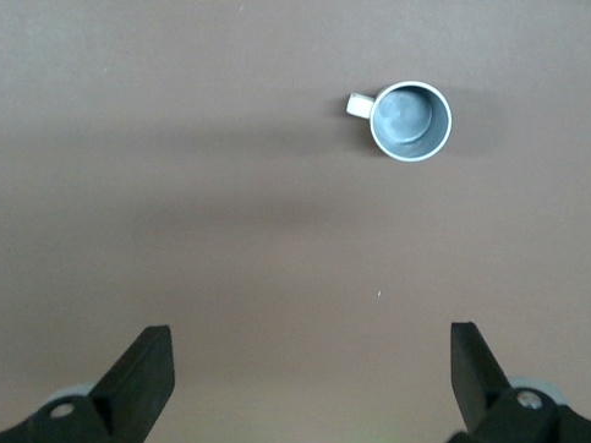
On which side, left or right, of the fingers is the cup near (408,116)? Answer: right
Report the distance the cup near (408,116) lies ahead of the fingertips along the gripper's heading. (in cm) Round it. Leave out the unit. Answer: 42
